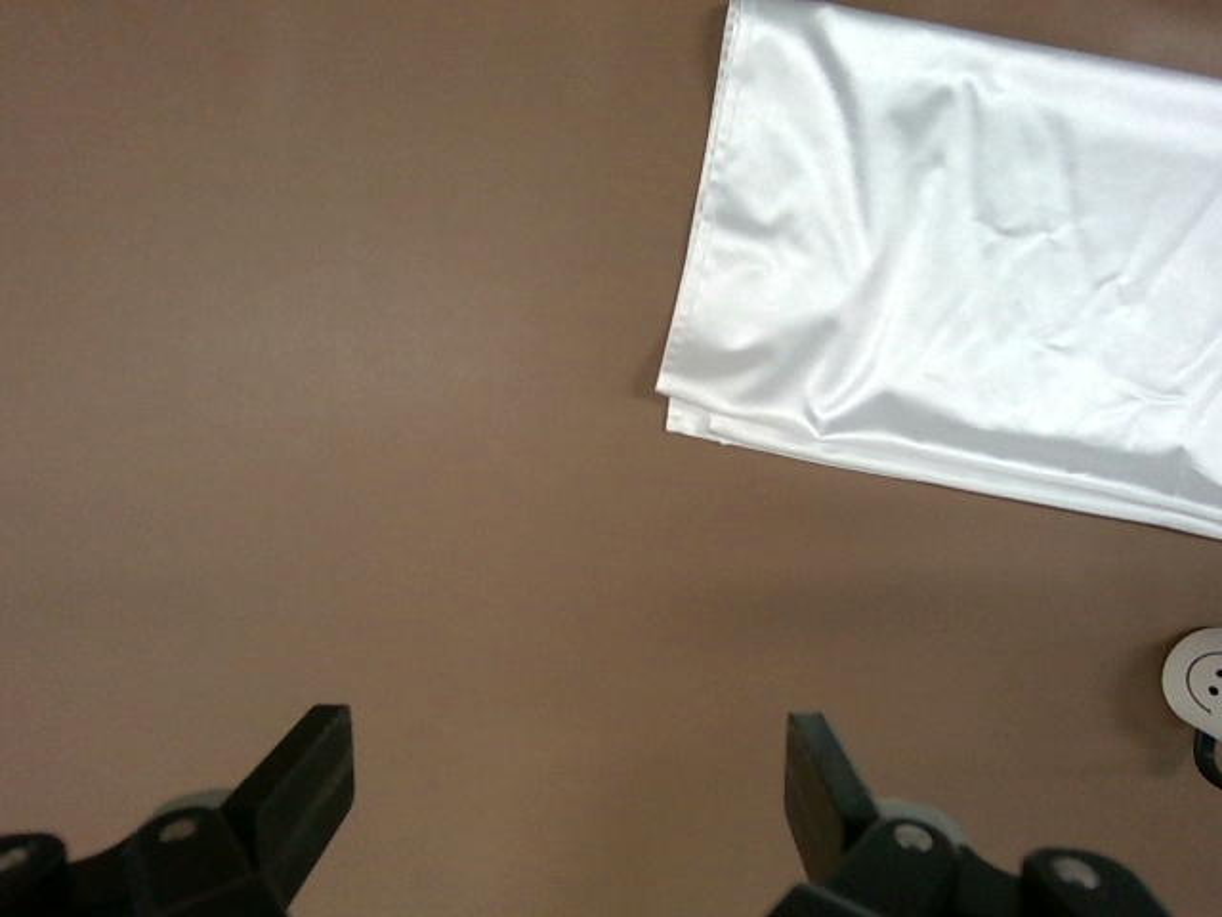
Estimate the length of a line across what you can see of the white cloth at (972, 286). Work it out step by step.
Actual size ≈ 35.1 cm
Edges: (935, 482), (1019, 43)
Apparent size = √((1019 − 935)² + (482 − 43)²) = 447 px
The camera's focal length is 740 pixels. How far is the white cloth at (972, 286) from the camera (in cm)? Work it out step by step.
Distance from the camera = focal length × actual size / apparent size = 740 × 35.1 / 447 = 58.1 cm
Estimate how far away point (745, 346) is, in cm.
59.1
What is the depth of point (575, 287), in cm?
59.4
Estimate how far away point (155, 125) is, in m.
0.582
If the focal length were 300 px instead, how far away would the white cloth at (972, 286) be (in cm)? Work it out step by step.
Distance from the camera = focal length × actual size / apparent size = 300 × 35.1 / 447 = 23.6 cm
